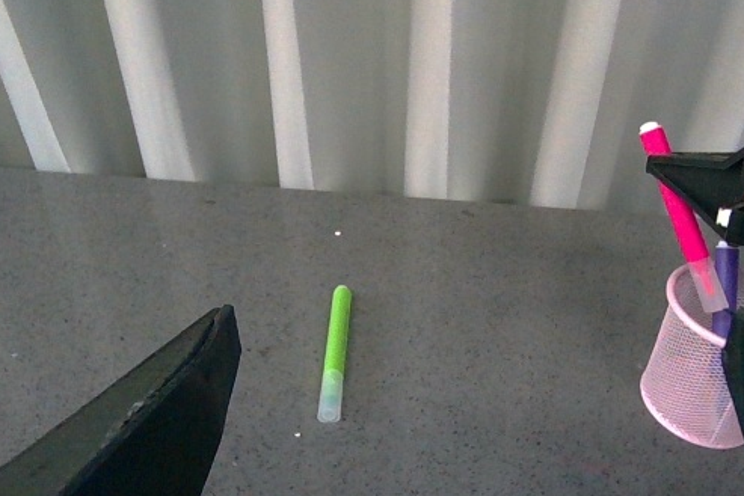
Operator: what's the forward distance to the green marker at <335, 356> from the fingertips along the gripper's pointing direction
Answer in a sentence.
Robot: The green marker at <335, 356> is 258mm ahead.
Operator: how far forward along the approach axis is the pink pen at <651, 133> relative to the finger tips
Tell me briefly.
Robot: About 269mm.
Operator: Could you tell me how far to the left or right the green marker at <335, 356> is from the fingers? Tell me briefly.
Robot: 72mm left, more or less.
Operator: lateral offset of the pink pen at <651, 133> from the end effector's fingertips. Tell me briefly.
Robot: 135mm right, more or less.
